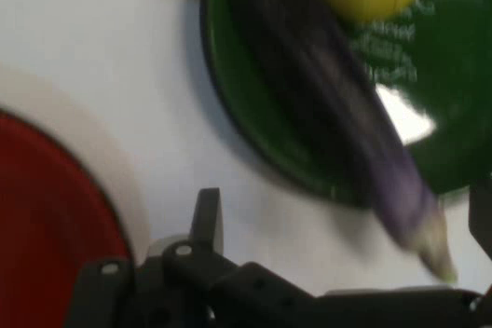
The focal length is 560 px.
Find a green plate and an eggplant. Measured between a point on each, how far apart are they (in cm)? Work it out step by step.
Green plate: pixel (453, 62), depth ≈ 35.7 cm
Eggplant: pixel (295, 38), depth ≈ 32.1 cm
Gap in the image plane ≈ 10.3 cm
Depth gap = 35.7 - 32.1 = 3.6 cm
Distance = √(gap in the image plane² + depth gap²) = √(10.3² + 3.6²) = 10.9 cm
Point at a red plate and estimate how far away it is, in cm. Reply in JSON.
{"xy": [26, 215], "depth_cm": 32.9}
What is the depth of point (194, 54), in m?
0.347
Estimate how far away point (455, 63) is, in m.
0.358
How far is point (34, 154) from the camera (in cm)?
32.5
